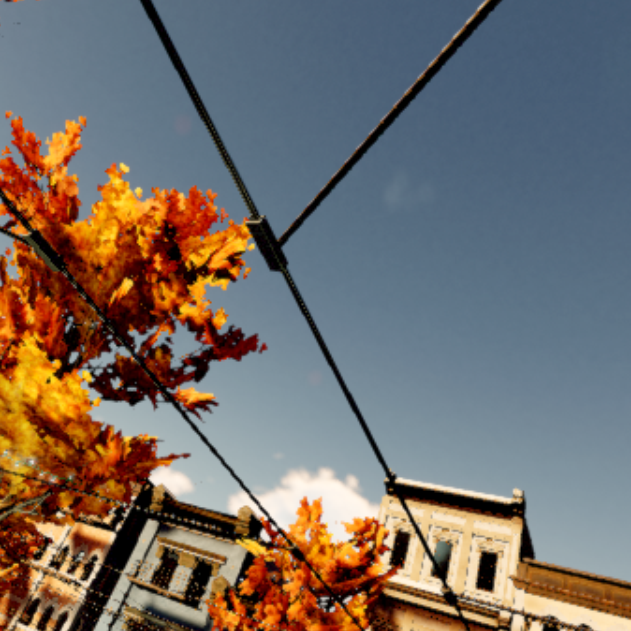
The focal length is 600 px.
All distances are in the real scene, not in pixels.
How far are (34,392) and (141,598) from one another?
23.0 metres

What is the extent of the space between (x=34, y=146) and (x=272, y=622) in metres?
16.4

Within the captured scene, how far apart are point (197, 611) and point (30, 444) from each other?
2077cm

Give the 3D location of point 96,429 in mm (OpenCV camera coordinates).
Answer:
(-2713, 1370, 7222)

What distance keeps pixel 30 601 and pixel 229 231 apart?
86.0 feet

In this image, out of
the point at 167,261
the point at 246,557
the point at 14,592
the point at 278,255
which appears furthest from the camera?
the point at 14,592

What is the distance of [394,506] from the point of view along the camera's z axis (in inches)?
1008

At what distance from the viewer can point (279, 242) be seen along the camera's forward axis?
7.42 feet

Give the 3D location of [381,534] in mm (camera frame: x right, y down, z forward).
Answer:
(1963, 6954, 20268)

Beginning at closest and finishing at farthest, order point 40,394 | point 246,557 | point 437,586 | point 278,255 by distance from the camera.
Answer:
1. point 278,255
2. point 40,394
3. point 437,586
4. point 246,557

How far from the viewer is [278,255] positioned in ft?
7.55

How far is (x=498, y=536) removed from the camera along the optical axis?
23575mm

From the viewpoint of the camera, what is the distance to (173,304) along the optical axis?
8.28 metres

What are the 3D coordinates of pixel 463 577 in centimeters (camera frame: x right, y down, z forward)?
(513, 928, 2302)

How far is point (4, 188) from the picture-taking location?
30.7ft

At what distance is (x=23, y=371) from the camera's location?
660cm

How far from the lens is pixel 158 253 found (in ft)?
28.4

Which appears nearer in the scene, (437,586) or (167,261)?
(167,261)

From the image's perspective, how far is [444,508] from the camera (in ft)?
81.6

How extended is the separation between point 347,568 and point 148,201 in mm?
15984

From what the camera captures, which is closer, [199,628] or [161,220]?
[161,220]

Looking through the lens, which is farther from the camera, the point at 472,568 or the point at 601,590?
the point at 472,568

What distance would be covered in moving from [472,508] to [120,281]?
67.5 ft
